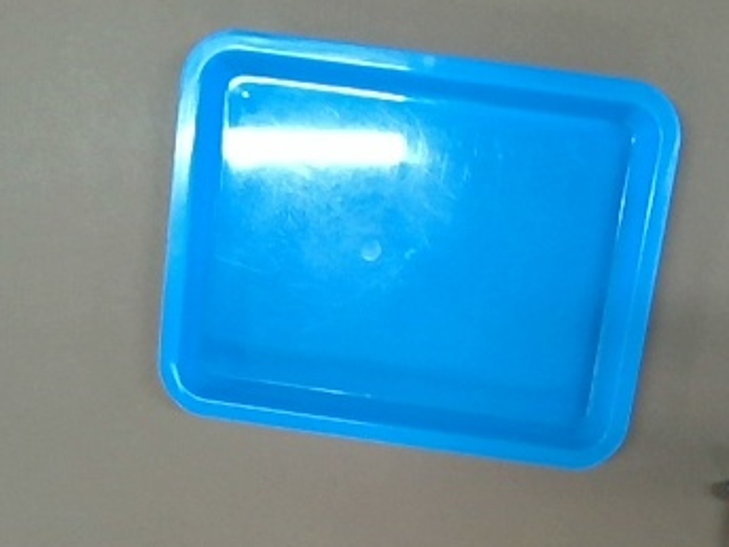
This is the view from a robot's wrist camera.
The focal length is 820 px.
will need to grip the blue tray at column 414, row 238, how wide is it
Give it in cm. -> roughly 33.2 cm
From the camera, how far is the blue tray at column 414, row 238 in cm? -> 58.3 cm from the camera.
